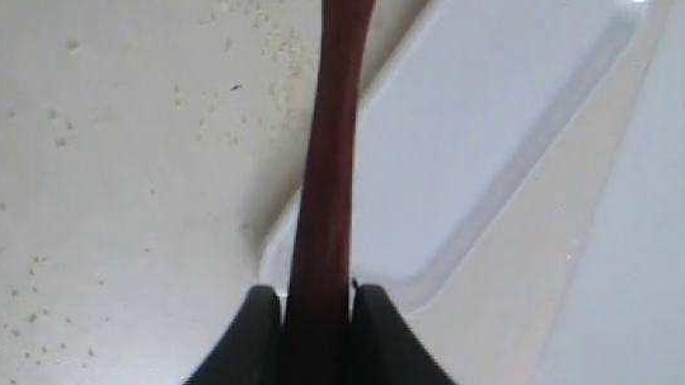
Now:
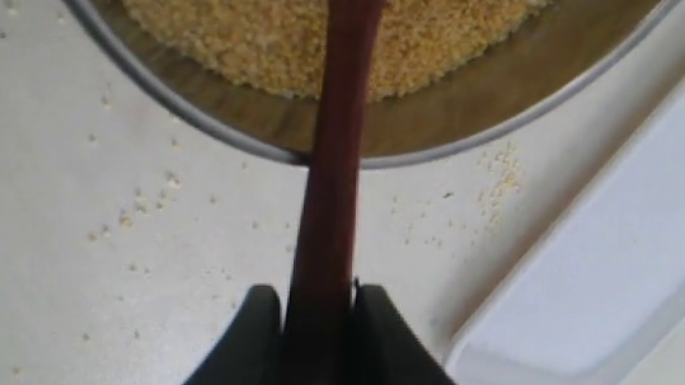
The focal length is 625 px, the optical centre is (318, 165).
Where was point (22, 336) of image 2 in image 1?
out of view
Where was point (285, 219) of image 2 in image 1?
[50, 108]
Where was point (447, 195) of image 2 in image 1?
[235, 87]
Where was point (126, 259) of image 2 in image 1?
out of view
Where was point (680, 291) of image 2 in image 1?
[489, 193]
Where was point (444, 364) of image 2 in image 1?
[263, 268]
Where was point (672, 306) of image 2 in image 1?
[484, 208]
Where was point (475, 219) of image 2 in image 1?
[270, 114]
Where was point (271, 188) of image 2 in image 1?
[25, 71]
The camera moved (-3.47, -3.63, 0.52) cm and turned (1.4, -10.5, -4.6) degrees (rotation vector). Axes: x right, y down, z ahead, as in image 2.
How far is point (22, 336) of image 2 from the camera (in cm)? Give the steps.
In image 1: out of view, so can't triangulate
Depth by eye ~ 18.7 cm
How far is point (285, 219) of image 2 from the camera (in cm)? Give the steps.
In image 1: (50, 108)
Lens distortion: small
With the camera's turn undone = (50, 108) rotated by (-1.4, 10.5, 4.6) degrees = (182, 111)
Parallax in y = 111 - 219 = -108 px
Pixels from centre = 111 - 165 = -54 px
Depth = (focal length * move down - pixels from centre * move ahead) / parallax = (625 * (-3.63) - (-54) * 0.52) / (-108) = (-2268.75 - (-28.08)) / (-108) = -2240.67 / (-108) = 20.7 cm
